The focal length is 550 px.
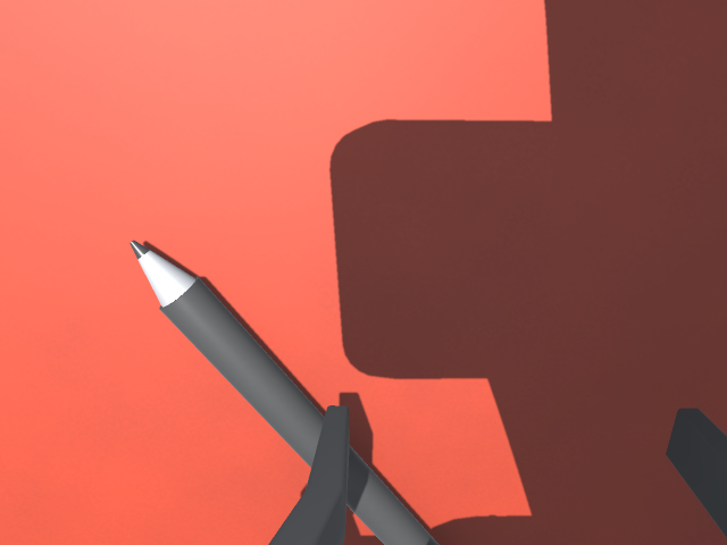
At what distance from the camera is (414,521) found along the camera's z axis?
13.0 cm

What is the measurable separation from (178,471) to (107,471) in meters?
0.016

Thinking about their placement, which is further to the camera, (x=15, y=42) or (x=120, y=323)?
(x=120, y=323)

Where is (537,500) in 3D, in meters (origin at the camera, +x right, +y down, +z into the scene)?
(0.043, 0.057, 0.136)

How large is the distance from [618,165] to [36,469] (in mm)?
143

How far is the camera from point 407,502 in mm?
135

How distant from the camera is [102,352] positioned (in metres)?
0.116

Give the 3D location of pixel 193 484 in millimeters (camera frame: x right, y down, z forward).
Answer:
(-40, 50, 130)

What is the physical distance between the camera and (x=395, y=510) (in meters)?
0.126

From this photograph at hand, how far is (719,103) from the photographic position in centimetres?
10.1

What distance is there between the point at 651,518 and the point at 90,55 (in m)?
0.163

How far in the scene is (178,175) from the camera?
4.05 inches

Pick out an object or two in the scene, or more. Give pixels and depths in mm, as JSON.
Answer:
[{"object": "pen", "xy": [272, 392], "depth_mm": 111}]

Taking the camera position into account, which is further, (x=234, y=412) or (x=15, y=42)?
(x=234, y=412)

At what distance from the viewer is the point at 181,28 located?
94 millimetres

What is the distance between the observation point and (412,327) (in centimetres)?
11.7

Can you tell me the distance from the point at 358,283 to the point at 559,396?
5.4 cm
